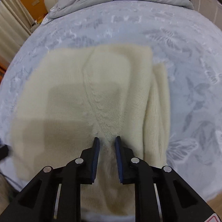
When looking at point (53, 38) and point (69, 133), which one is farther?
point (53, 38)

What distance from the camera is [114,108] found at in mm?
136

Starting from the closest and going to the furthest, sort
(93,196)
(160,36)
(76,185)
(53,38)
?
1. (76,185)
2. (93,196)
3. (160,36)
4. (53,38)

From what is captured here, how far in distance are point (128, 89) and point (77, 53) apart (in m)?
0.14

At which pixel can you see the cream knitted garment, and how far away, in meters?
(91, 95), 0.148 meters

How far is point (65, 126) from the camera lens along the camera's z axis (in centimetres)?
14.3

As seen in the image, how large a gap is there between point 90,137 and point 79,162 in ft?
0.20

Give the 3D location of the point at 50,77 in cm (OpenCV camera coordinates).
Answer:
(-12.1, -6.9, 18.0)

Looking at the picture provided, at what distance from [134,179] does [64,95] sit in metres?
0.15

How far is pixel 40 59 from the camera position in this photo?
11.71 inches

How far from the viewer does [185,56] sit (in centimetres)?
17.8

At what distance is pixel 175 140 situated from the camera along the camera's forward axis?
0.13m

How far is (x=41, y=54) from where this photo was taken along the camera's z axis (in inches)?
12.36

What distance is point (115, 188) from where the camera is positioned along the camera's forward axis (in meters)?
0.10

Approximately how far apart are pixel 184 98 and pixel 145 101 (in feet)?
0.29

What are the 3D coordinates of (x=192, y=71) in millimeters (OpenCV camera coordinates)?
(174, -85, 163)

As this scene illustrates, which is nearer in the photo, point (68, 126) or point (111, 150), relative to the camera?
point (111, 150)

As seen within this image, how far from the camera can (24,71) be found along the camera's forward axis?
30.3cm
